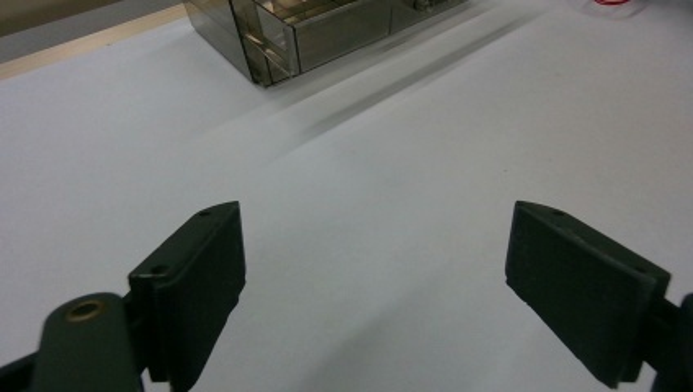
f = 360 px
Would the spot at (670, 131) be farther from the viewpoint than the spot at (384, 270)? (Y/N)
Y
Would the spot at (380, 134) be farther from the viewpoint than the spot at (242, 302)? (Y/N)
Y
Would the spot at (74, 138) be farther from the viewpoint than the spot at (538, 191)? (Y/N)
Y
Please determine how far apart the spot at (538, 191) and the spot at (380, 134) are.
3.9 inches
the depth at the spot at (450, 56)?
11.4 inches
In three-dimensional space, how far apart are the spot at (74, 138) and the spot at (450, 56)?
11.4 inches
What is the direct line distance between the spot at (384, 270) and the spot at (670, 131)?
8.1 inches
